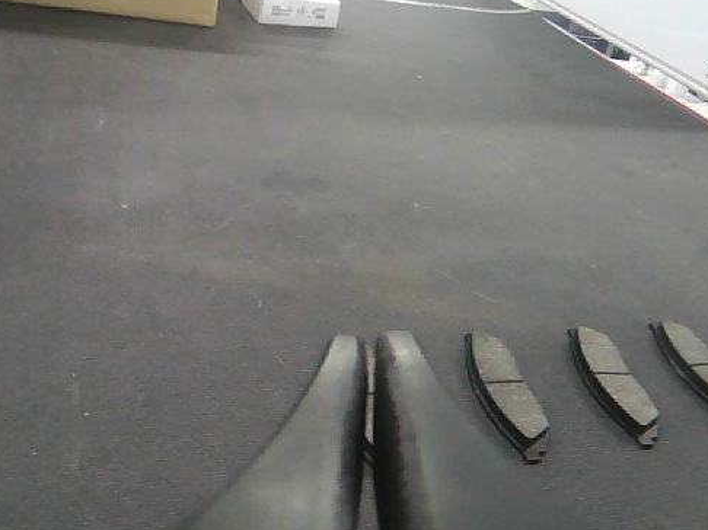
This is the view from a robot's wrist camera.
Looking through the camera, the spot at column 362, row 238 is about 0.647 metres away.
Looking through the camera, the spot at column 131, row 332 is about 0.495 metres away.
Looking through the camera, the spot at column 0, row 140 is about 0.680 metres away.
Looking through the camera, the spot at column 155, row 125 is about 0.766 metres away.
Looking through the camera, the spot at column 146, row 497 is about 0.396 metres away.
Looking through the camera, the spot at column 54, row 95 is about 0.783 metres away.
